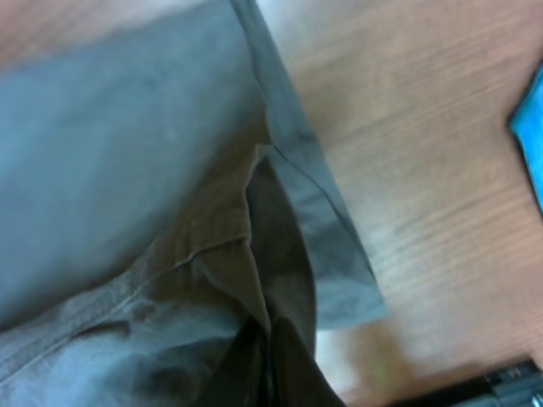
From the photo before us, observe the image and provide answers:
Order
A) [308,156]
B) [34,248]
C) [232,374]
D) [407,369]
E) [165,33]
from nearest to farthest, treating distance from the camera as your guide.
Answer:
[232,374] < [165,33] < [308,156] < [34,248] < [407,369]

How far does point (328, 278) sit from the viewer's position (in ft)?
1.056

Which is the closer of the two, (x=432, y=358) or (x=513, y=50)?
(x=513, y=50)

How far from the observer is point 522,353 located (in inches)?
14.64

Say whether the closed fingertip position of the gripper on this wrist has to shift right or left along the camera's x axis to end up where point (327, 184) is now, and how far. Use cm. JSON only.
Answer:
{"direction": "right", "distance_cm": 4.7}

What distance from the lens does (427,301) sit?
34.5 cm

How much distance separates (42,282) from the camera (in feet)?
1.051

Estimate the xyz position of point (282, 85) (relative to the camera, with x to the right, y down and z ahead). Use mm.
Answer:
(8, -87, 270)

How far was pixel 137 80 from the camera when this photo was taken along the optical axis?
26.7 centimetres

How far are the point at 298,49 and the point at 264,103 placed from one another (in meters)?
0.045

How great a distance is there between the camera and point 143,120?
10.98 inches

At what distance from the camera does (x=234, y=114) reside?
0.913 ft

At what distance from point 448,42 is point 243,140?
0.538 ft

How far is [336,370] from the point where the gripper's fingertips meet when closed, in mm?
320

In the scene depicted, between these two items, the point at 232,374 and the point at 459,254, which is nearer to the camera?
the point at 232,374

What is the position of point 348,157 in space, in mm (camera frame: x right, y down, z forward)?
(61, -36, 292)

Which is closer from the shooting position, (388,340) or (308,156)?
(308,156)

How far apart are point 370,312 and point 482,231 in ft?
0.403

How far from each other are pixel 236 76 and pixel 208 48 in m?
0.027

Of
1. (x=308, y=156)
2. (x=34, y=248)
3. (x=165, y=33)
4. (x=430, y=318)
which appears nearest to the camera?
(x=165, y=33)

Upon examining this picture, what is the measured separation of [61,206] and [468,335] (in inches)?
15.53

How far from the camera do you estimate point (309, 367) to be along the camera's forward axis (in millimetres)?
66

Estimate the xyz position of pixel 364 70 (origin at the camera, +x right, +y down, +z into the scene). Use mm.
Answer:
(68, -97, 268)

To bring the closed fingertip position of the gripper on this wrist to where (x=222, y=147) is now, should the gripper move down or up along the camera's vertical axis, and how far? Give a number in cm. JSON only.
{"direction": "up", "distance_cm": 7.8}

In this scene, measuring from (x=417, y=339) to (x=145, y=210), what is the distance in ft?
0.939

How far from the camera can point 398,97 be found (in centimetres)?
27.6

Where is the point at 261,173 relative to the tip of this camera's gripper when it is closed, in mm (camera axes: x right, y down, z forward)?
(-6, -57, 185)
